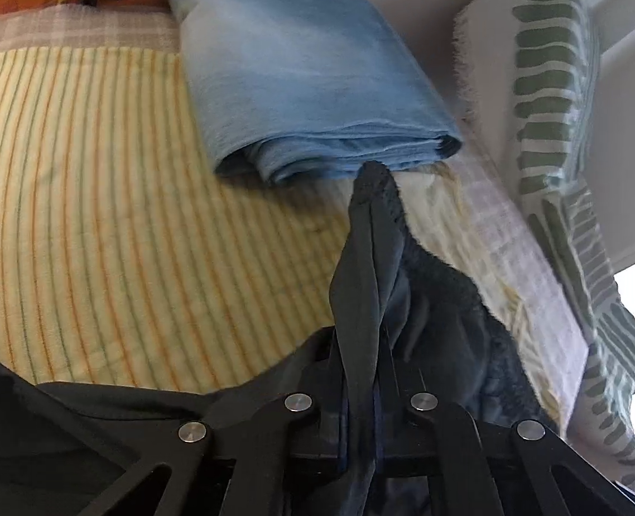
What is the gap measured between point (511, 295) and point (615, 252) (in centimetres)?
86.9

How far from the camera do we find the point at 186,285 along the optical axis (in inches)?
6.22

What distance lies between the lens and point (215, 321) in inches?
6.24

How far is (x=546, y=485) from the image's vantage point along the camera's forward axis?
0.047 metres

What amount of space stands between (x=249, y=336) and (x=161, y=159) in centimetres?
10.8

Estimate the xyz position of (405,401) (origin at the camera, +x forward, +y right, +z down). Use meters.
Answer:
(0.078, 0.021, 0.036)

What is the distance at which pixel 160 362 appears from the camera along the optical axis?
13.6cm

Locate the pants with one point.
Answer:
(373, 255)

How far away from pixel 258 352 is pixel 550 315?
0.376 m

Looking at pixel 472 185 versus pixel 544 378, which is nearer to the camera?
pixel 544 378

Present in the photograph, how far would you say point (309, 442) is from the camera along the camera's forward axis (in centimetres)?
7.0

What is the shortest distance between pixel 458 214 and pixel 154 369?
0.954ft

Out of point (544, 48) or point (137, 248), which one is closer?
point (137, 248)

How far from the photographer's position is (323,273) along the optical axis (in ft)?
0.663

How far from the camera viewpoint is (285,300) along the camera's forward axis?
183 mm

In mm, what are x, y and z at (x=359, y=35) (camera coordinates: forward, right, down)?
(276, 33, -209)

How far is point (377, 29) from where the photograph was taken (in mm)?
301

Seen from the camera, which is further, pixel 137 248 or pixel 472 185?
pixel 472 185
